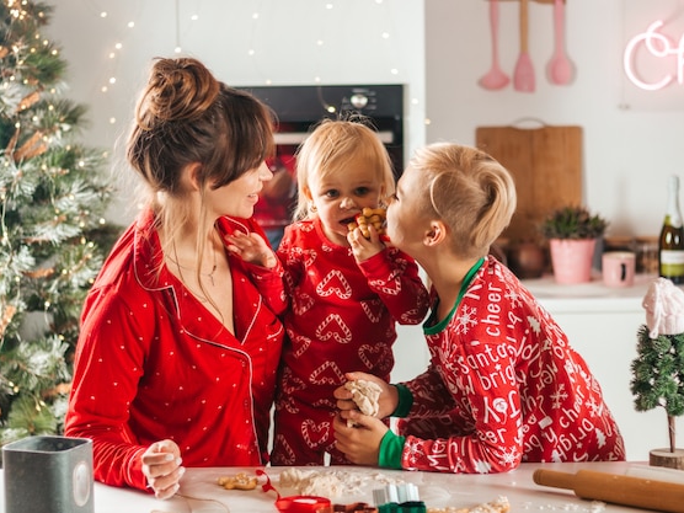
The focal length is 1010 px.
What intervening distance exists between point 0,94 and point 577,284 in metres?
2.20

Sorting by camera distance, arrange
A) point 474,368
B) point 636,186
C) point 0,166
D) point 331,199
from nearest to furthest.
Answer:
point 474,368 → point 331,199 → point 0,166 → point 636,186

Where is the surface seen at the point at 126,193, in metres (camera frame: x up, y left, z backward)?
(0.21, 0.74, -3.45)

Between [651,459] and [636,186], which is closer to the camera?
[651,459]

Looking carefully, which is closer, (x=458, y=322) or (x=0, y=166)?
(x=458, y=322)

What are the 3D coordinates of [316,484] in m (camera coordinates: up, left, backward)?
(-0.33, 0.04, -1.46)

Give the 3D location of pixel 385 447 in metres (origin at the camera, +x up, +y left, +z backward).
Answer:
(-0.30, -0.07, -1.61)

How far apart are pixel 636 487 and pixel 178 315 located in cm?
80

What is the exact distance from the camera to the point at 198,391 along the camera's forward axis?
1782 millimetres

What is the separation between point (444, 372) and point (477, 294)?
15 cm

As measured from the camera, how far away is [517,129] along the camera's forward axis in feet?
13.7

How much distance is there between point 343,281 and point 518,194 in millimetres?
2416

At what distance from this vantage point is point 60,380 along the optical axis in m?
3.36

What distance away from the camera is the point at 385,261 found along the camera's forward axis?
6.02 ft

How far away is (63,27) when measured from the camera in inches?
136

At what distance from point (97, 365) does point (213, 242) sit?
36cm

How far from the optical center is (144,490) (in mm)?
1495

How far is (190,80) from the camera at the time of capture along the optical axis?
1.70m

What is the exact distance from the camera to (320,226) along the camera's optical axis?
201cm

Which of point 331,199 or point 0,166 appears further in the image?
point 0,166

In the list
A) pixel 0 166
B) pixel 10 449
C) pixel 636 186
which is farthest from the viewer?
pixel 636 186

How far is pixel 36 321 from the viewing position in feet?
11.3

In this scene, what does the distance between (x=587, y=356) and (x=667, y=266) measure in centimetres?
57
